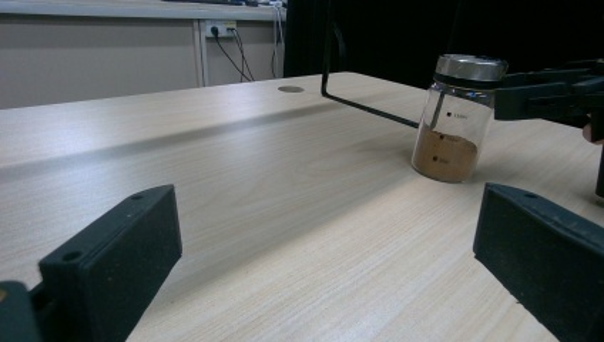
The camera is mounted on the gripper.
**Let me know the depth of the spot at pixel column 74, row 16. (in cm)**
125.2 centimetres, roughly.

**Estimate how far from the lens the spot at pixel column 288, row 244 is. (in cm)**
Depth: 20.2 centimetres.

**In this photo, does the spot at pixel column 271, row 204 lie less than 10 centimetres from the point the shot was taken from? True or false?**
False

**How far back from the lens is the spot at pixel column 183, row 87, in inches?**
64.5 inches.

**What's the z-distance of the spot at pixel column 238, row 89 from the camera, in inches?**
21.8 inches from the camera.

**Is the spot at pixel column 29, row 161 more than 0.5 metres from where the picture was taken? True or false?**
False

